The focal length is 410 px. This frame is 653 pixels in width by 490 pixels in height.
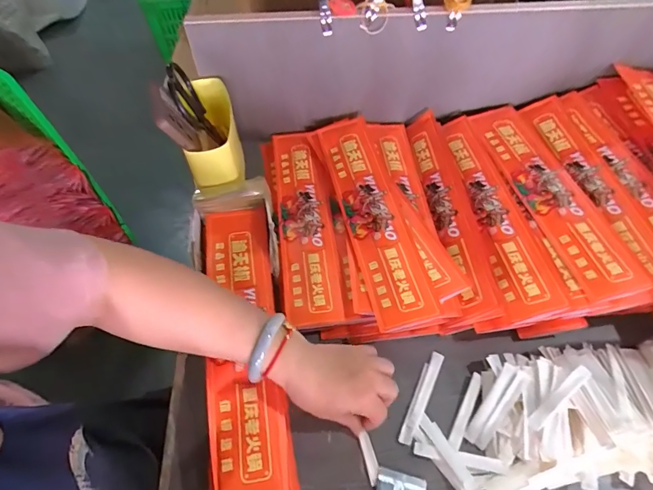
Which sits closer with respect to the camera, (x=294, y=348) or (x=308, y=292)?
(x=294, y=348)

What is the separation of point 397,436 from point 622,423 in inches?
8.51

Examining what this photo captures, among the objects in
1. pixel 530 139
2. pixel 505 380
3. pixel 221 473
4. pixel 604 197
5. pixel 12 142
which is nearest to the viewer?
pixel 221 473

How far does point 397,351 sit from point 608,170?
1.196 ft

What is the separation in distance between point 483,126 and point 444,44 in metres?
0.141

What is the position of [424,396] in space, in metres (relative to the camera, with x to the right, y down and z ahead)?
(0.109, 0.169, 0.452)

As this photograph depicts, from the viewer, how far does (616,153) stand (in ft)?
1.770

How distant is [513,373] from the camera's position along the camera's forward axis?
0.437 m

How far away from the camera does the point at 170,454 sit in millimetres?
429

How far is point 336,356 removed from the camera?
0.402m

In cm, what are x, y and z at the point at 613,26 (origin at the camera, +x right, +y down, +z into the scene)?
(37.7, -28.7, 53.1)

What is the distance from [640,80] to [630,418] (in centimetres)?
47.8

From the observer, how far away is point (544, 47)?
1.807 ft

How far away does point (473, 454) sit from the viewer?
1.356 ft

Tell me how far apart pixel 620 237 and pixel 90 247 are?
55.6 centimetres

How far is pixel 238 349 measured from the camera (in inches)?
14.60

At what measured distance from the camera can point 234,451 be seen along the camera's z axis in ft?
1.252

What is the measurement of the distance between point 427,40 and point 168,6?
1417mm

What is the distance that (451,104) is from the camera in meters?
0.637

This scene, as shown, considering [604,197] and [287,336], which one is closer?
[287,336]

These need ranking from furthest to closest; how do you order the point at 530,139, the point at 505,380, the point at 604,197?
the point at 530,139 → the point at 604,197 → the point at 505,380

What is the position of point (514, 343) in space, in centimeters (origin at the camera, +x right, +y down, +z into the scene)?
(22.4, 11.8, 48.3)
